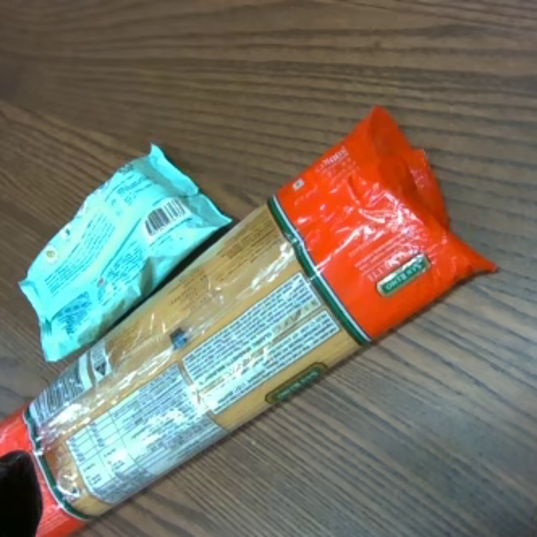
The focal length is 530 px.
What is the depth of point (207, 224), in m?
0.288
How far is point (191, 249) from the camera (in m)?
0.291
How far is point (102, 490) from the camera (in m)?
0.270
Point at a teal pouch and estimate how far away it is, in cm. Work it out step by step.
Pixel: (109, 251)
Edge pixels: (37, 315), (191, 181)
Span in pixels = √((191 − 37)² + (315 − 181)²) = 204 px
Actual span ≈ 12.4 cm
Depth = focal length × actual span / span in pixels = 530 × 12.4 / 204 = 32.2 cm
